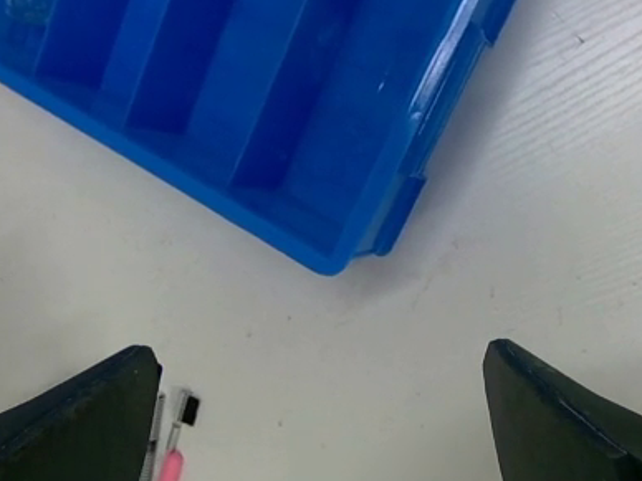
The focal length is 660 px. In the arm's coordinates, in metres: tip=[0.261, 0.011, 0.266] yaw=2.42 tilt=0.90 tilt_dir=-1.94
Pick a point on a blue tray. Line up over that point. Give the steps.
Blue tray: at (267, 33)
Where the gripper would land: (509, 283)
Error right in the picture ≈ -0.147 m
Error up in the picture ≈ 0.155 m
Picture right, in the arm's axes = (cos(yaw), sin(yaw)) = (cos(2.42), sin(2.42)) = (-0.751, 0.661)
Picture up, in the arm's axes = (-sin(yaw), cos(yaw)) = (-0.661, -0.751)
Move = error right × picture right + error up × picture up = -0.147 × (-0.751, 0.661) + 0.155 × (-0.661, -0.751) = (0.008, -0.214) m
Goal = tip + move = (0.261, 0.011) + (0.008, -0.214) = (0.269, -0.203) m
Length of the move = √(0.008² + (-0.214)²) = 0.214 m
Lined up before moving (within 0.02 m)? 0.214 ≥ 0.02, so no
